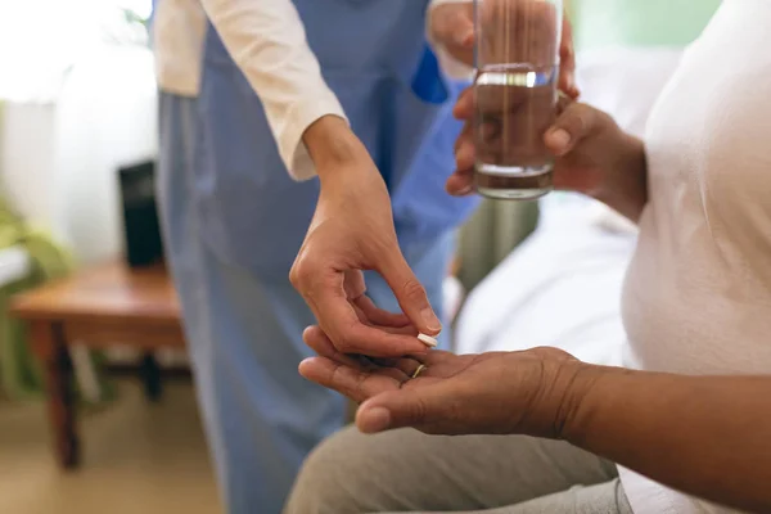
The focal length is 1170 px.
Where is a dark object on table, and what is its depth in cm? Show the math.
Location: (140, 215)
Edges: (138, 163), (144, 265)
Size in pixels = √((144 - 138)² + (265 - 163)²) = 102 px
Physical size ≈ 22.9 cm
Depth = focal length · physical size / size in pixels = 1170 · 22.9 / 102 = 262.7 cm
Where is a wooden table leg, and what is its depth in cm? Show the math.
Location: (58, 388)
Edges: (46, 323), (71, 468)
Size in pixels = √((71 - 46)² + (468 - 323)²) = 147 px
Physical size ≈ 31.2 cm
Depth = focal length · physical size / size in pixels = 1170 · 31.2 / 147 = 248.3 cm
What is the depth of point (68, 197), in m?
2.806
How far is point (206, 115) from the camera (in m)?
1.672
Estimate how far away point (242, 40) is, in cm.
153.2
